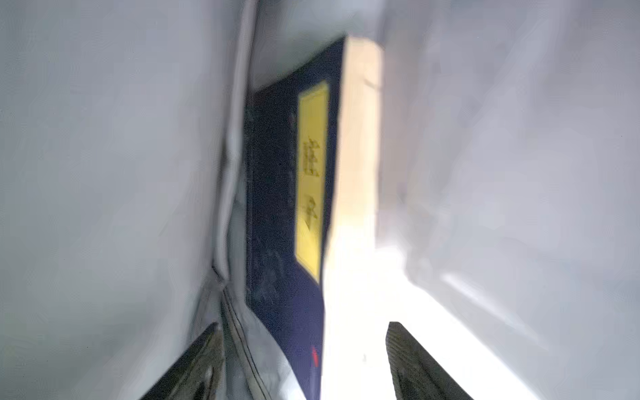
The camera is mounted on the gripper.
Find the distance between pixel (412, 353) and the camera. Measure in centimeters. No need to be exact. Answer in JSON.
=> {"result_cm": 8}
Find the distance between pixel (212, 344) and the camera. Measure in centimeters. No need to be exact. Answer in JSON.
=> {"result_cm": 8}
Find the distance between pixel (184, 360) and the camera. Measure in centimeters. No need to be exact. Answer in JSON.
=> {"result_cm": 7}
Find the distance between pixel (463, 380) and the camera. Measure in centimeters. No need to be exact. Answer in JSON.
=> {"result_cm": 12}
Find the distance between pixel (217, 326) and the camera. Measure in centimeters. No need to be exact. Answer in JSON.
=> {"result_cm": 8}
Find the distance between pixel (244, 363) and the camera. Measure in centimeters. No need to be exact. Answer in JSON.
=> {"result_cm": 19}
